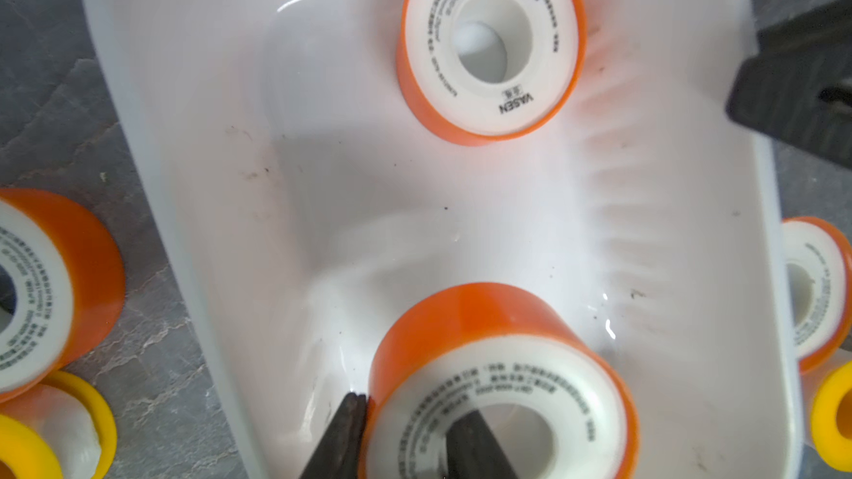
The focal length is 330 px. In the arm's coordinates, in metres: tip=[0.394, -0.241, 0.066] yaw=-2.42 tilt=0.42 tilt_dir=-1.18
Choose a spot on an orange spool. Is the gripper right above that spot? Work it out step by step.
Orange spool: at (25, 228)
Going straight down, the gripper lands at: (405, 405)
Error right in the image: about -0.123 m
Error up in the image: about 0.048 m
Image right, in the arm's axes = (cos(yaw), sin(yaw)) = (cos(-2.42), sin(-2.42)) = (-0.751, -0.661)
Image up, in the arm's axes = (-sin(yaw), cos(yaw)) = (0.661, -0.751)
Move = error right * image right + error up * image up = -0.123 * (-0.751, -0.661) + 0.048 * (0.661, -0.751) = (0.124, 0.045) m
Goal = tip + move = (0.394, -0.241) + (0.124, 0.045) = (0.518, -0.196) m
Distance to move = sqrt(0.124^2 + 0.045^2) = 0.132 m
Lined up (within 0.02 m)? 0.132 >= 0.02, so no
